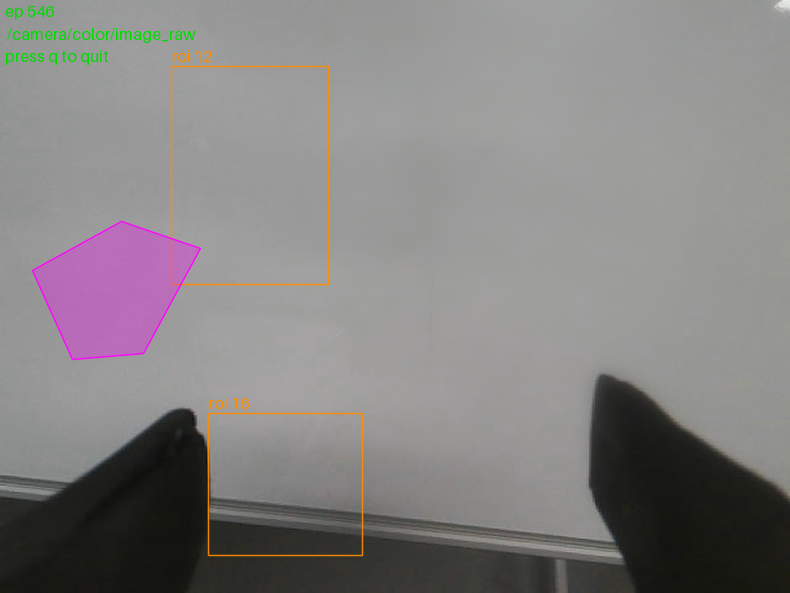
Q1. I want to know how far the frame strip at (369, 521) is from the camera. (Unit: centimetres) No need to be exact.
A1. The frame strip at (369, 521) is at a depth of 38 centimetres.

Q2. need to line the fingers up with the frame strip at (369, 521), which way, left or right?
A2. To reach the frame strip at (369, 521), the hand has to go left.

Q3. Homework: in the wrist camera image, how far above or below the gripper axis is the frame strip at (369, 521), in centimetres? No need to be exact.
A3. Viewed through the wrist-mounted camera, the frame strip at (369, 521) is displaced vertically from the gripper's boresight by 20 centimetres down.

